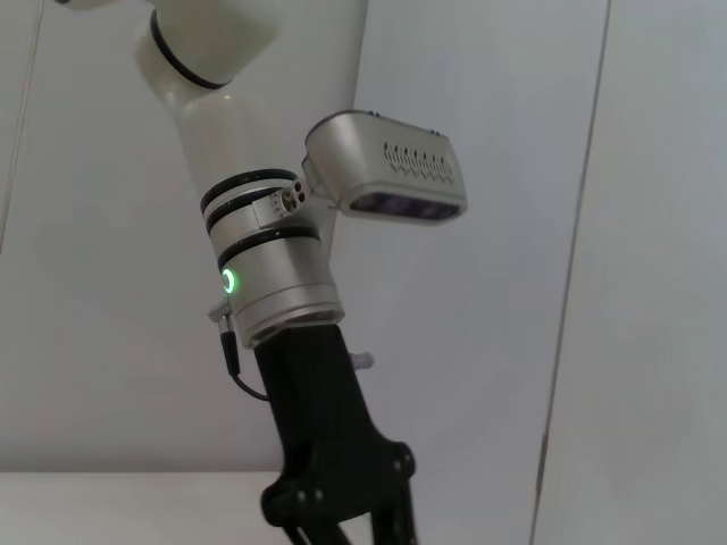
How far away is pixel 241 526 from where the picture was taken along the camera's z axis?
0.668 m

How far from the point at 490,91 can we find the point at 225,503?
1.633ft

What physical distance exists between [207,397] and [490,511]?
375mm

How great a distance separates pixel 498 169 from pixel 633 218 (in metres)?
0.157

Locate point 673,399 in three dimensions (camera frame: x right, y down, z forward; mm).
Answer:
(202, 83, 464)

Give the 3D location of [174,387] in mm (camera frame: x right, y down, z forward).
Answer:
(-225, 130, 791)

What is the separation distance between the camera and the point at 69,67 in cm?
71.0

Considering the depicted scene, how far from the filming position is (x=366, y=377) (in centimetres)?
77.0

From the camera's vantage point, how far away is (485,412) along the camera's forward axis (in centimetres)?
60.8

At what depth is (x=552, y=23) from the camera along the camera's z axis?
1.946ft

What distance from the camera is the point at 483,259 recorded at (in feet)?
2.080

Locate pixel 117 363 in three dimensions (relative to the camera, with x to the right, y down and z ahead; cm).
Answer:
(-27.6, 9.7, 75.2)

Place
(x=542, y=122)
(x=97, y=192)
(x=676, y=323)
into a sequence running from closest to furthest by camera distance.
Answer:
(x=676, y=323)
(x=542, y=122)
(x=97, y=192)

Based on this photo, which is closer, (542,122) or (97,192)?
(542,122)

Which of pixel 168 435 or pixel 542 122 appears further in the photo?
pixel 168 435

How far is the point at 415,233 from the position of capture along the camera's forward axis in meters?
0.727

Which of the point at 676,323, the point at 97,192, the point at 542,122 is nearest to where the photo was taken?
the point at 676,323

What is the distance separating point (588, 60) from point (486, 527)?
397 millimetres

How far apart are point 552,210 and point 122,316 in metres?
0.468

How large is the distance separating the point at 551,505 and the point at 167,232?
19.38 inches

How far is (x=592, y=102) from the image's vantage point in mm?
547

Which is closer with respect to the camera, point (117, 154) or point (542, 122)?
point (542, 122)

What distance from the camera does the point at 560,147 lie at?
0.572 m
